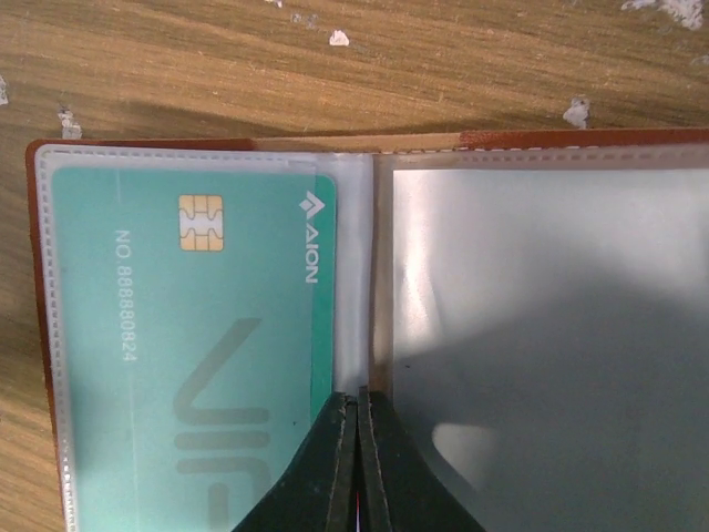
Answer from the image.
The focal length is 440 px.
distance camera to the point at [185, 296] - 8.7cm
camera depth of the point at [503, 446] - 8.9cm
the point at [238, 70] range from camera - 9.5cm
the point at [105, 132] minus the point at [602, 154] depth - 2.7cm
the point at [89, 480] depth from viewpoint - 9.6cm
